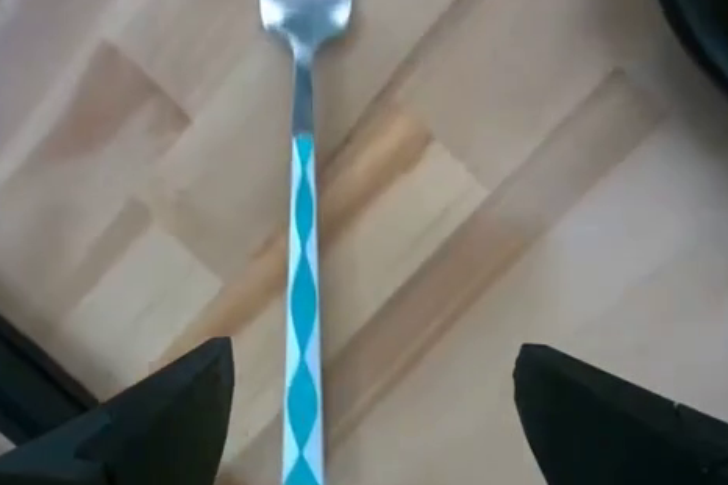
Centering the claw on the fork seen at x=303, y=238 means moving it 0.7 inches left and 0.4 inches up.
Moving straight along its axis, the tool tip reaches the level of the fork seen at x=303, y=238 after 2.3 inches.
